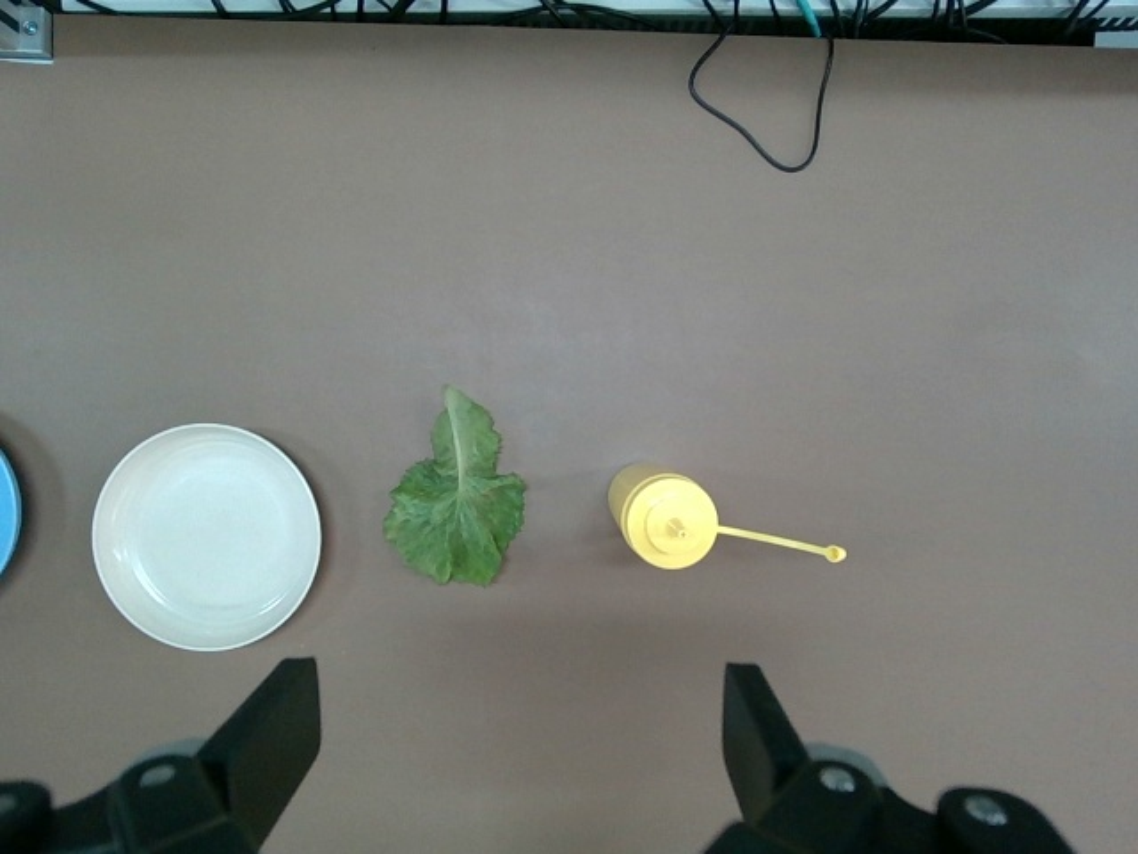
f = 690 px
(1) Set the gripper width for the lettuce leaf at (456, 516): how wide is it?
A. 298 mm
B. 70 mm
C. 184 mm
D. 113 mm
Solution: D.
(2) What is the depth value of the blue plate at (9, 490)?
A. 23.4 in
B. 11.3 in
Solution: A.
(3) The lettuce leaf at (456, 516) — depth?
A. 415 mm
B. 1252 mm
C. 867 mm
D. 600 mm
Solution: D.
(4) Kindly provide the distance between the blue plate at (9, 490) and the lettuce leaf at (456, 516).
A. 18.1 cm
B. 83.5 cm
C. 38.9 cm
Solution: C.
